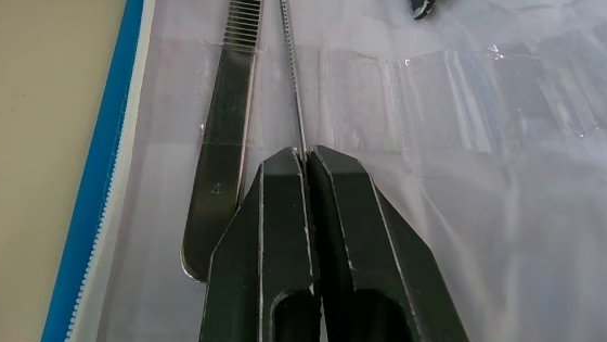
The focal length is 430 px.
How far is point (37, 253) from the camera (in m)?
0.102
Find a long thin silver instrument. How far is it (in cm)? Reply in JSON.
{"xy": [220, 162], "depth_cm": 11.2}
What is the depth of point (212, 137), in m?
0.116
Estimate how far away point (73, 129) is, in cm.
11.8
